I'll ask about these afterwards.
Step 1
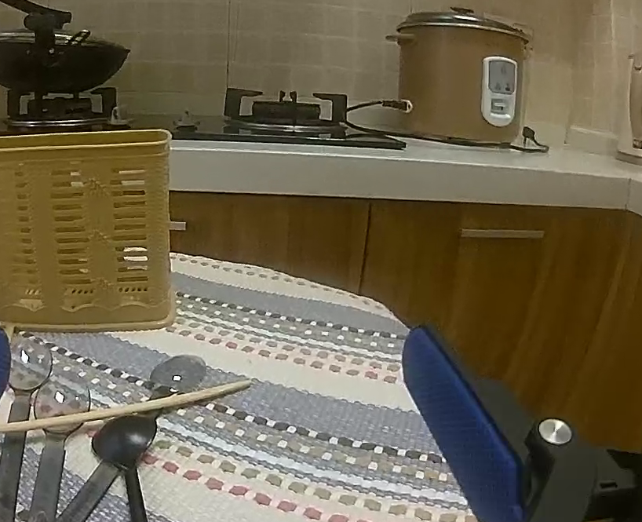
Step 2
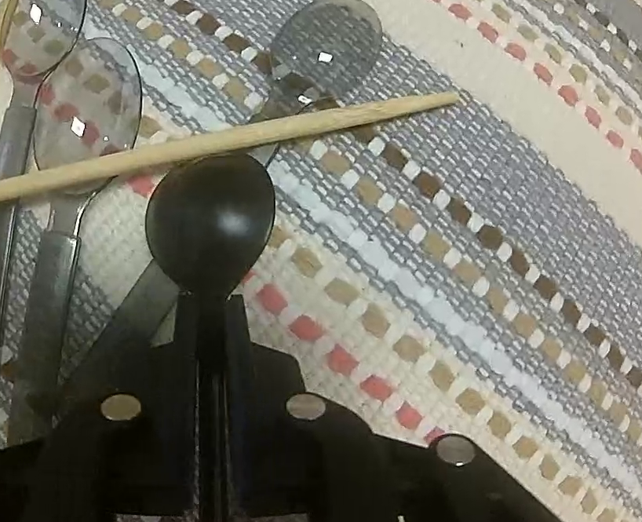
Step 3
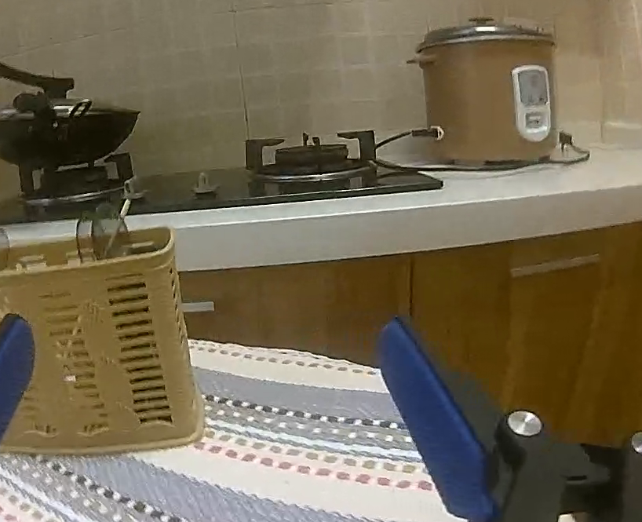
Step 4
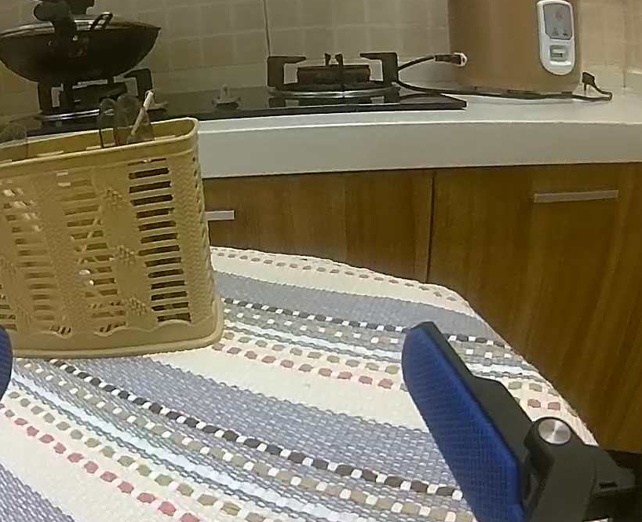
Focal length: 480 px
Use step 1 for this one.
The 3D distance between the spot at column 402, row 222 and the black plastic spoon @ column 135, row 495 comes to fifty centimetres.
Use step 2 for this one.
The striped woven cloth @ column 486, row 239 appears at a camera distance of fifteen centimetres.
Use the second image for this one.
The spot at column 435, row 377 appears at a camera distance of fourteen centimetres.
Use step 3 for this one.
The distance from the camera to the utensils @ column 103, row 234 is thirty-one centimetres.
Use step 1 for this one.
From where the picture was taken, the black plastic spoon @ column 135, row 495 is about twenty centimetres away.
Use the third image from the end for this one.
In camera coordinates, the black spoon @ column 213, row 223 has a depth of twelve centimetres.
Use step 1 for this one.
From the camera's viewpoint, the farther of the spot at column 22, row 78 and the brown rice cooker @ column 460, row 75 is the brown rice cooker @ column 460, row 75.
